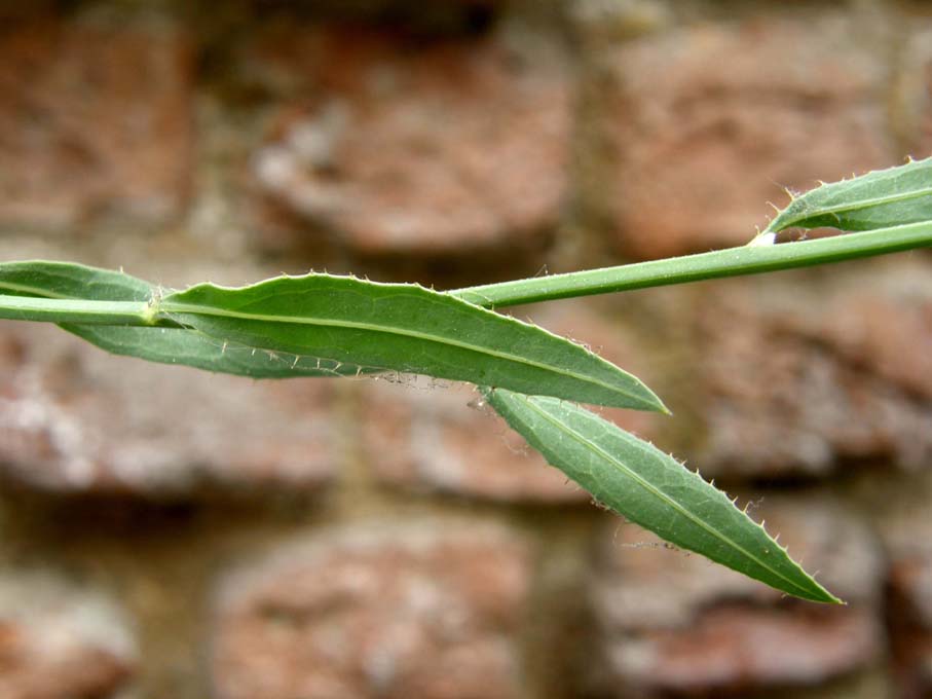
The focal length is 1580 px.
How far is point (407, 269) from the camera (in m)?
1.084
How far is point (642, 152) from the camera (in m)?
1.096
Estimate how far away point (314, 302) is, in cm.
49.7
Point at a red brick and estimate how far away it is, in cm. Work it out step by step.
Position in the image: (413, 143)
Edge pixels: (268, 140), (564, 146)
Span in pixels = √((564 - 268)² + (146 - 140)²) = 296 px
Real span ≈ 20.0 cm
Distance from the camera = focal length · real span / span in pixels = 1580 · 20.0 / 296 = 106.8 cm
